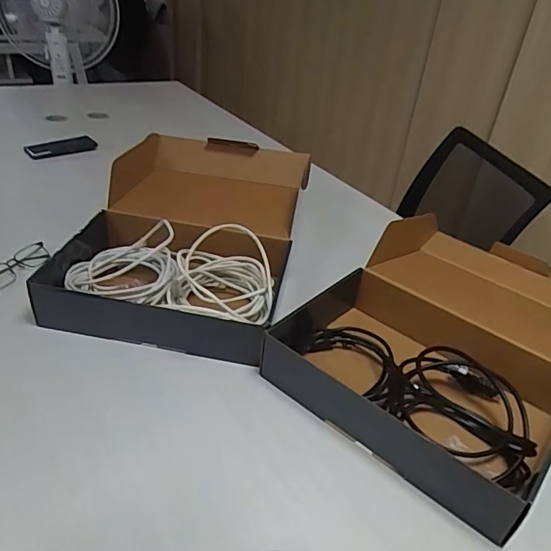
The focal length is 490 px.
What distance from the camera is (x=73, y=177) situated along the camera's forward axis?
47.93 inches

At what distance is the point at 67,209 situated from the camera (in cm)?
121.0

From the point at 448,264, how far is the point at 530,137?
1.033 m

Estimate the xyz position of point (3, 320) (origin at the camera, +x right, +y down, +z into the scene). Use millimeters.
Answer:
(-397, 65, 707)

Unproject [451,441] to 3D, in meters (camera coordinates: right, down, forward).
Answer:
(0.218, 0.204, 0.599)

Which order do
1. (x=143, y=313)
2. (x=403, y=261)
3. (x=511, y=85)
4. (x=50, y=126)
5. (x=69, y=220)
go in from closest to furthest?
(x=143, y=313) → (x=403, y=261) → (x=69, y=220) → (x=50, y=126) → (x=511, y=85)

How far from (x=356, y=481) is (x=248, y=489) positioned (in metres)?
0.122

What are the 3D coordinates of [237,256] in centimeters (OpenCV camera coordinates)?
(-6.3, -3.2, 80.3)

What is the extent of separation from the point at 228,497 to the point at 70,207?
0.922 metres

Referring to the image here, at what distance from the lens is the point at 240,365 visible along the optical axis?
68.1 cm

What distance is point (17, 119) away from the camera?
4.664ft

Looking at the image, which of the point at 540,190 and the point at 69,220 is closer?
the point at 540,190

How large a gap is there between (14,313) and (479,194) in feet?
5.436

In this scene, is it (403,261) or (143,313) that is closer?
(143,313)

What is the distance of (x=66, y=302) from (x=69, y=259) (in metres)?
0.148

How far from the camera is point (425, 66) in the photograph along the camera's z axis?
249.0 cm

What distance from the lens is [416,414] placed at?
0.640 meters

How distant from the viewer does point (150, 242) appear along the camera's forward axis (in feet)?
2.695

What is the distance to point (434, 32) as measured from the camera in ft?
7.371

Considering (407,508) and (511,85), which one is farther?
(511,85)

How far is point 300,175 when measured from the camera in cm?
103.0

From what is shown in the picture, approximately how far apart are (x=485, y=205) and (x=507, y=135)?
27.3 cm

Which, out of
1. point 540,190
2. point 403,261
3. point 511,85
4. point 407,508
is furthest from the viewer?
point 511,85
